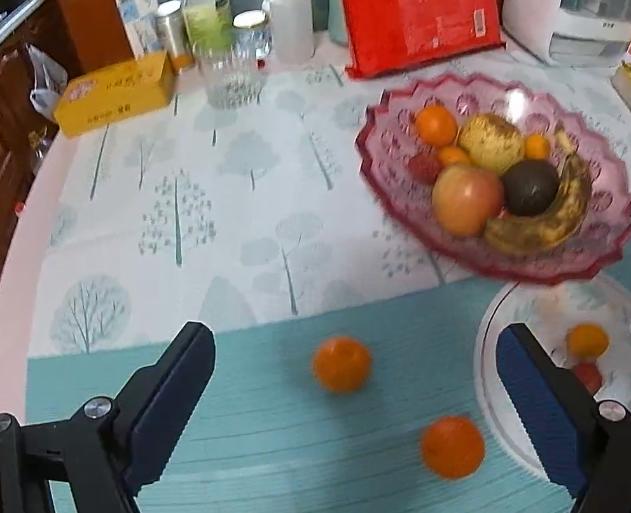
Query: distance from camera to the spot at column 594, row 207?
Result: 30.8 cm.
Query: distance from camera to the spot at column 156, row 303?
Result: 33.4 cm.
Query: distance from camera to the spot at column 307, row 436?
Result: 26.5 cm.
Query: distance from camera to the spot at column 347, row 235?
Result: 36.1 cm.
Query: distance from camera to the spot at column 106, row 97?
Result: 46.7 cm.
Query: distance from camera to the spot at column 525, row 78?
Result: 50.3 cm.
